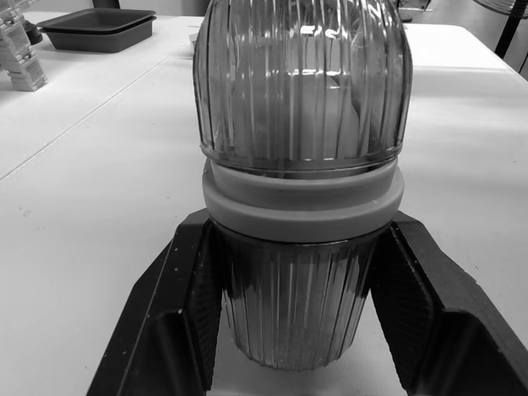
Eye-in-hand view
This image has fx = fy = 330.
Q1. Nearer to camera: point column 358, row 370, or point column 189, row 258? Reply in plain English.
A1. For point column 358, row 370 versus point column 189, row 258, closer to the camera is point column 189, row 258.

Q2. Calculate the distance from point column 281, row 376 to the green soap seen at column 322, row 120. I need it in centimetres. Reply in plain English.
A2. The vector from point column 281, row 376 to the green soap seen at column 322, row 120 has a length of 7.1 cm.

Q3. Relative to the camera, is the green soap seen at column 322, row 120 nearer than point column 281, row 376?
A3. yes

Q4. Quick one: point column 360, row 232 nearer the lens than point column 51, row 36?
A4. yes

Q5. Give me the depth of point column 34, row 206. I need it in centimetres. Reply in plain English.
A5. From where the picture was taken, point column 34, row 206 is about 16.7 cm away.

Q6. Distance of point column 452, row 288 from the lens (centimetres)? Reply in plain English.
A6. The range from the camera to point column 452, row 288 is 6.0 cm.

